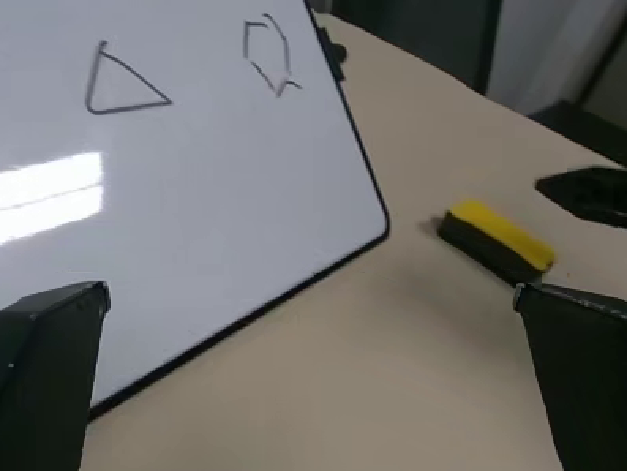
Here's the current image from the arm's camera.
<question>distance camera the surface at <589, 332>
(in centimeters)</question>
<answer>The distance from the camera to the surface at <589, 332> is 8.6 cm.</answer>
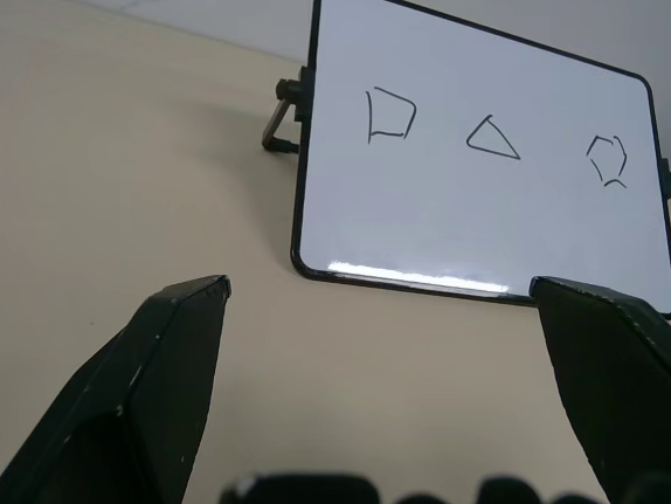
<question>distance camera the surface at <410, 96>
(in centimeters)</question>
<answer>The distance from the camera to the surface at <410, 96> is 28.6 cm.</answer>
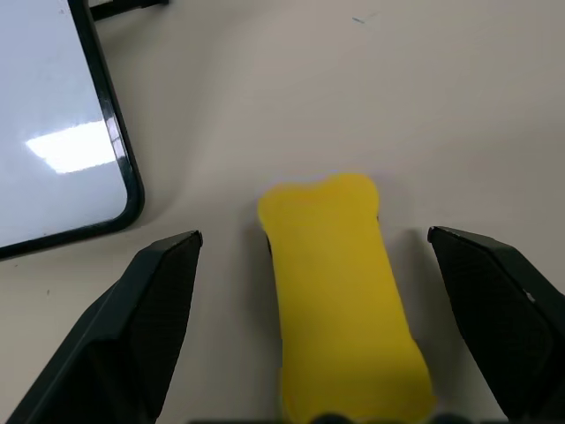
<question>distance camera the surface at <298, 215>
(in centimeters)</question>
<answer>The distance from the camera to the surface at <298, 215> is 10.5 cm.</answer>
